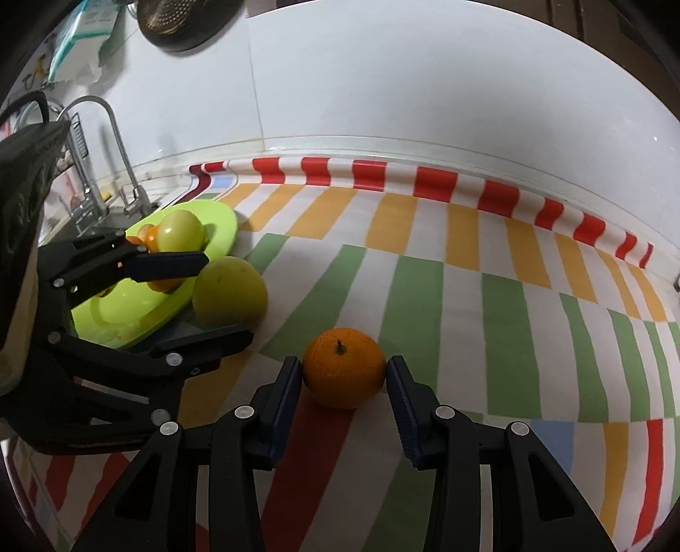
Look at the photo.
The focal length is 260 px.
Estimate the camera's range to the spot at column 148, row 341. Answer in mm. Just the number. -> 156
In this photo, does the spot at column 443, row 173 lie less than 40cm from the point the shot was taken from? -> Yep.
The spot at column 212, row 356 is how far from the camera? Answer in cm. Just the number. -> 10.9
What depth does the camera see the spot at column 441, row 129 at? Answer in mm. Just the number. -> 230
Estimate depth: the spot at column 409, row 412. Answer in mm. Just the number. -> 75
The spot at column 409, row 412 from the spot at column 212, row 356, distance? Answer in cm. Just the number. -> 8.9
